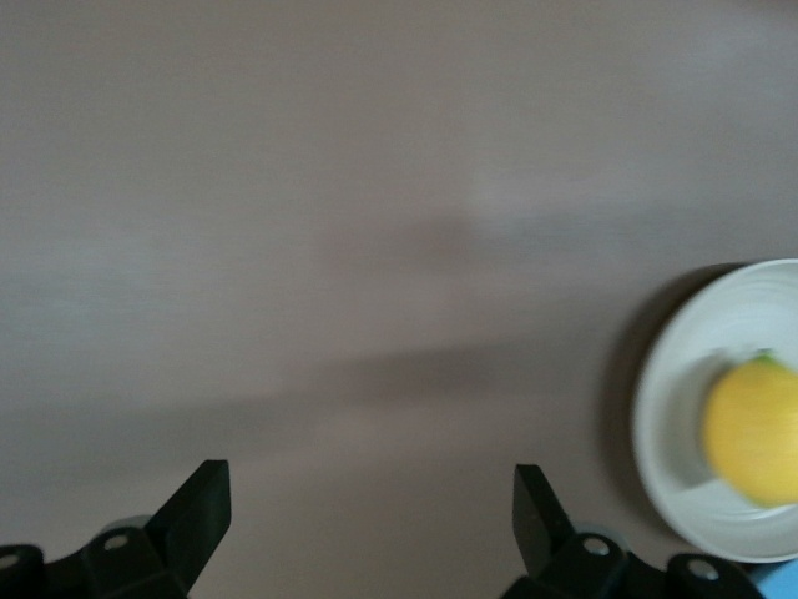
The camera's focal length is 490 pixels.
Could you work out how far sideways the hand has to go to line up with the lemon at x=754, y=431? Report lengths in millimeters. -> 210 millimeters to the right
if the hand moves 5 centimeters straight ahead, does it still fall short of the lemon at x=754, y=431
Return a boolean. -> True
